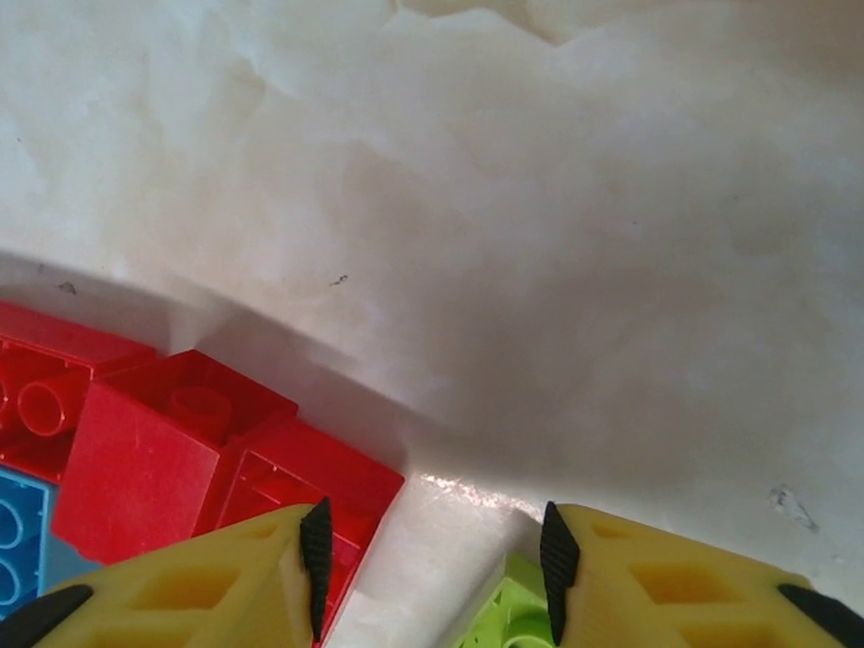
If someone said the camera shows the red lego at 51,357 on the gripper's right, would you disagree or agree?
Disagree.
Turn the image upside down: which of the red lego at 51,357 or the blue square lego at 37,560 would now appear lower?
The red lego.
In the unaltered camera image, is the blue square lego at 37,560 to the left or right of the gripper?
Left.
